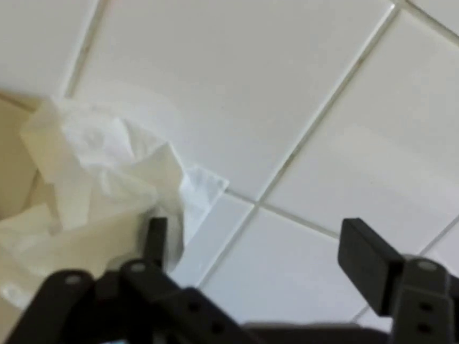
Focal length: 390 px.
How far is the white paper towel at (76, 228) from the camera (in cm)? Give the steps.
Actual span ≈ 9.6 cm
Edge pixels: (26, 305), (143, 129)
Span in pixels = √((143 − 26)² + (305 − 129)²) = 211 px
Depth = focal length × actual span / span in pixels = 390 × 9.6 / 211 = 17.7 cm
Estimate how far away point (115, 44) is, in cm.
17.0
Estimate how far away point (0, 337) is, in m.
0.26
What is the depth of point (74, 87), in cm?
17.8
